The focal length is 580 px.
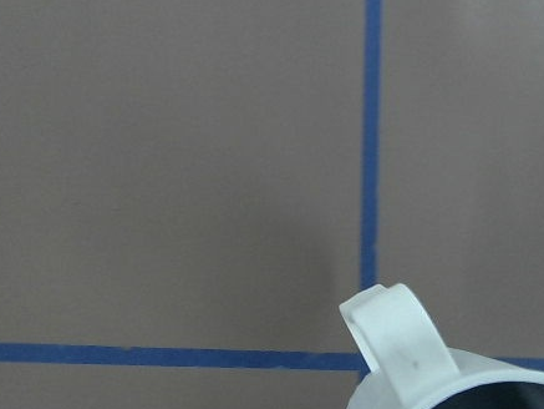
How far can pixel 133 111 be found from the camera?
32.5cm

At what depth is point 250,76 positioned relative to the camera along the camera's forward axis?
0.33m

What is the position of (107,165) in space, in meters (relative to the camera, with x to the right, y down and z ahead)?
(-0.088, -0.021, 0.322)

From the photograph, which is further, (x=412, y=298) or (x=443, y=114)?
(x=443, y=114)

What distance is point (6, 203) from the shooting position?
1.051ft

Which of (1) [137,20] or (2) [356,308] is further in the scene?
(1) [137,20]

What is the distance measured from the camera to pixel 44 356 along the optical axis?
0.31 meters

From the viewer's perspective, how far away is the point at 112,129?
32.4 cm

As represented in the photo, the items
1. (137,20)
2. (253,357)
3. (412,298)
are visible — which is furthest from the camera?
(137,20)

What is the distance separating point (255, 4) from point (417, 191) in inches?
5.51

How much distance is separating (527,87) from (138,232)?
9.21 inches

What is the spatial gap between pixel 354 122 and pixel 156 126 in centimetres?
10.9

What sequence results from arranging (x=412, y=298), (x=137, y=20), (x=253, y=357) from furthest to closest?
(x=137, y=20)
(x=253, y=357)
(x=412, y=298)

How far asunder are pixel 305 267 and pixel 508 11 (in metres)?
0.19

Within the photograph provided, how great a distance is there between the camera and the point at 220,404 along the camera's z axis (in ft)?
1.01

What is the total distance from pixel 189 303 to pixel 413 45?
7.54 inches

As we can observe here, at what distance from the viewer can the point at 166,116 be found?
32.5 cm

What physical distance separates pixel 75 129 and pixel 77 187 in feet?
0.10

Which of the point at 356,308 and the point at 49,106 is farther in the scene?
the point at 49,106

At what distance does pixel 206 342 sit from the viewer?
0.31m

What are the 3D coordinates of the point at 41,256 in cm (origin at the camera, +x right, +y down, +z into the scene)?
(-12.1, 2.7, 31.7)

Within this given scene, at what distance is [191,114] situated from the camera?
0.33m

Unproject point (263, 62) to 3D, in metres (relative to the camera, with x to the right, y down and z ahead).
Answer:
(-0.005, -0.079, 0.328)
